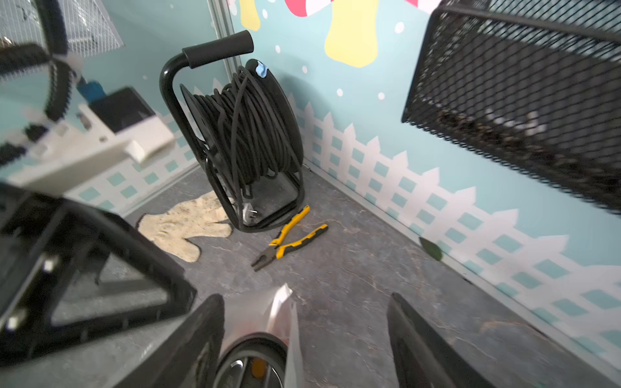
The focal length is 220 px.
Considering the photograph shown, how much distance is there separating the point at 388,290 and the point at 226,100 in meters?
0.436

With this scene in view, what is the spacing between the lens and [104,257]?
115 millimetres

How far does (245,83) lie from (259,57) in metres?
0.243

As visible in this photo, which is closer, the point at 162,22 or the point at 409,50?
the point at 409,50

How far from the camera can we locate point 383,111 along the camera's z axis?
397 mm

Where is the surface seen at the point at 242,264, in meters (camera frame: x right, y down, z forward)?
(-0.130, 0.145, 0.447)

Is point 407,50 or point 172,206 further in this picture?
point 172,206

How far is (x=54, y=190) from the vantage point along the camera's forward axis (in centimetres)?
11.6

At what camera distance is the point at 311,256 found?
452mm

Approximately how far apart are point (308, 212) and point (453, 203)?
11.48 inches

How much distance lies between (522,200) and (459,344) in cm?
23.8

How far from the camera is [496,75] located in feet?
0.438

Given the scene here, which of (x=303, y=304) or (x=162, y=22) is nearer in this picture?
(x=303, y=304)

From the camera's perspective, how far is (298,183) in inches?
21.89

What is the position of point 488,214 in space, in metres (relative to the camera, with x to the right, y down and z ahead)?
(0.307, 0.041, 0.364)

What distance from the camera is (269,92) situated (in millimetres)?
374

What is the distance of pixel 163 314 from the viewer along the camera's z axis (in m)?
0.123
